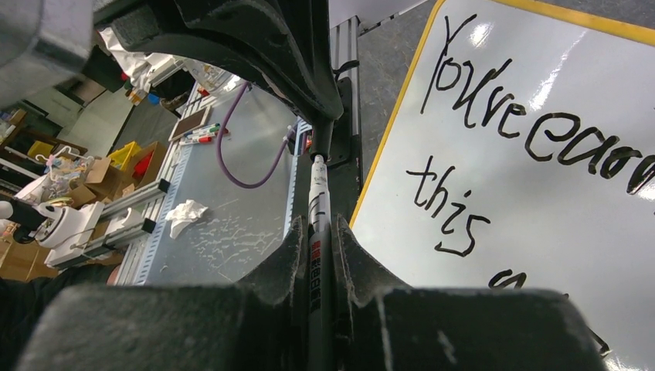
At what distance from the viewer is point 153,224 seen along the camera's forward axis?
0.735m

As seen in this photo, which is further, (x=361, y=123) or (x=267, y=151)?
(x=267, y=151)

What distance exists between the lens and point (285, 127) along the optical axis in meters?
0.656

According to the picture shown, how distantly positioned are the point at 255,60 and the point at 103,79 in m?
5.923

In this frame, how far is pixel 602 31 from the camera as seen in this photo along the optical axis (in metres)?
0.165

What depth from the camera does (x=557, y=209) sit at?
0.607 ft

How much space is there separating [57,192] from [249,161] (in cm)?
275.1

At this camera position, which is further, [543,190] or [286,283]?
[543,190]

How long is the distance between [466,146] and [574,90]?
0.248 ft

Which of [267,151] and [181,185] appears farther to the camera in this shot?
[181,185]

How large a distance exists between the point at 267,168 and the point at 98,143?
4.581 m

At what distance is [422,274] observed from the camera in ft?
0.932

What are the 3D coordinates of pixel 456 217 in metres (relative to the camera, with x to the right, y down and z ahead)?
(0.098, 0.023, 0.250)

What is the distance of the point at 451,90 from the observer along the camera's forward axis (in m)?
0.253

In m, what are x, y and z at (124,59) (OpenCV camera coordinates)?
(-0.856, -0.542, 1.407)

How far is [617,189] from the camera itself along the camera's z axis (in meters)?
0.160

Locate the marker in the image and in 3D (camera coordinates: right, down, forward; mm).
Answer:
[317, 194], at (-4, 4, 160)

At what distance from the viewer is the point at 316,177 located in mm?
170
